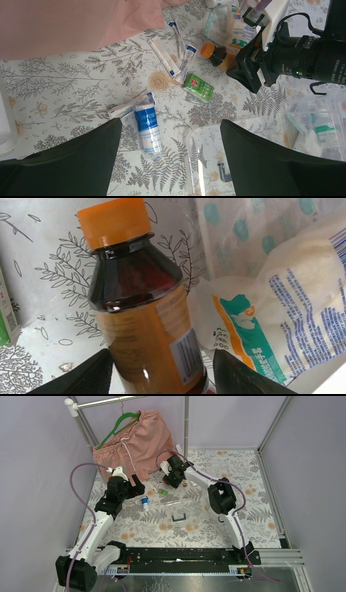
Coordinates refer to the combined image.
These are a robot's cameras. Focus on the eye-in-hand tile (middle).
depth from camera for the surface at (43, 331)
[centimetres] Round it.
15 cm
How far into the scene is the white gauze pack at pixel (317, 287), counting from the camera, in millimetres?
131 mm
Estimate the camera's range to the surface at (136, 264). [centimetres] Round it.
11 cm
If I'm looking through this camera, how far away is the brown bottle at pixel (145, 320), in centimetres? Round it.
11 cm
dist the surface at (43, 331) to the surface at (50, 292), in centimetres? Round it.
2 cm
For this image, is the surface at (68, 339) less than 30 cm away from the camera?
Yes
